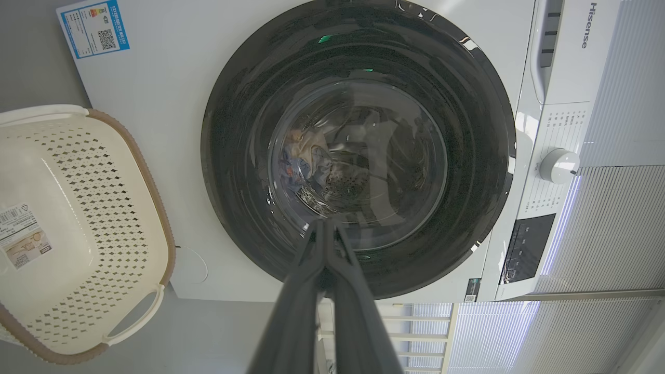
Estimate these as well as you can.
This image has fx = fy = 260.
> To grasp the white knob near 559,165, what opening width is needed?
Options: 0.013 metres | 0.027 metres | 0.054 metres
0.054 metres
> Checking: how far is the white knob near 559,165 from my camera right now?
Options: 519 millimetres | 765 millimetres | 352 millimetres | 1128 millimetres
352 millimetres
